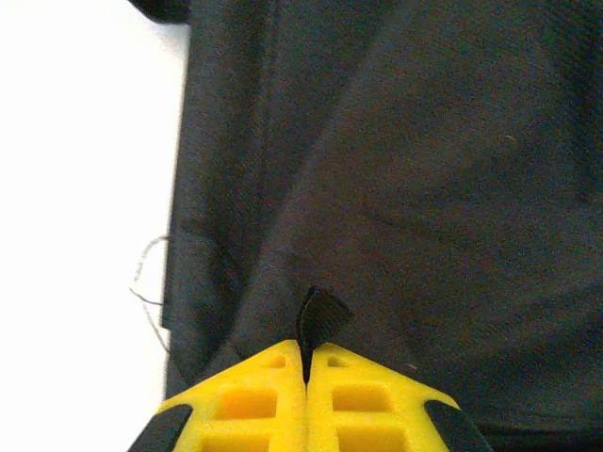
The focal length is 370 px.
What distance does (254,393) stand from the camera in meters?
0.07

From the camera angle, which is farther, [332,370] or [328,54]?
[328,54]

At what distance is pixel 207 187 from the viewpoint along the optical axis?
0.500ft

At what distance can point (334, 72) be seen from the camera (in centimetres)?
15.6

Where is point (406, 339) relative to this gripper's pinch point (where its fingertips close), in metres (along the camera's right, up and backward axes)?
(0.042, -0.012, -0.060)

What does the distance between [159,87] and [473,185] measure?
0.459ft

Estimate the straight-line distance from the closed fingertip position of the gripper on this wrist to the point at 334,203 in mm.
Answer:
76

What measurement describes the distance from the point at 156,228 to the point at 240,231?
0.130ft

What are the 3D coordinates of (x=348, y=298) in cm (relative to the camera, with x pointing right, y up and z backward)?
(1.9, -3.0, -15.4)

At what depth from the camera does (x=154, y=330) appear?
0.560ft

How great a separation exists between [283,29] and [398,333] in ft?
0.45

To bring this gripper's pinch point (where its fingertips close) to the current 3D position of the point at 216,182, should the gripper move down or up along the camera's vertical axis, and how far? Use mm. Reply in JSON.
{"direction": "up", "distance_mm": 53}

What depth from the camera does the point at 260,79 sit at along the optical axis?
0.505 feet

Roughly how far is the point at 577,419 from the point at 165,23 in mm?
237

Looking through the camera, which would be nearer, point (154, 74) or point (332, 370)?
point (332, 370)

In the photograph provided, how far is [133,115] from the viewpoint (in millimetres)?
160

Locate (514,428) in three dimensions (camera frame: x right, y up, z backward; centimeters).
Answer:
(8.8, -8.4, -15.1)

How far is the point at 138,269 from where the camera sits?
16.7 centimetres

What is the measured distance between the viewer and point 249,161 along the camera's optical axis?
0.513 feet

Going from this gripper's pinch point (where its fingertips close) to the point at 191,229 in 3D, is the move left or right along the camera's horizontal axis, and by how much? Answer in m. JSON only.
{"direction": "left", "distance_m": 0.047}

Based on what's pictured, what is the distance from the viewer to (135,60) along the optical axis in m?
0.16

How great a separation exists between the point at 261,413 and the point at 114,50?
0.16 metres

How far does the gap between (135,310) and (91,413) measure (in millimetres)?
55

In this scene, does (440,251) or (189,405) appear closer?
(189,405)

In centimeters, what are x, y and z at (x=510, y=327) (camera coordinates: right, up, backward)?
(8.5, -4.2, -15.1)
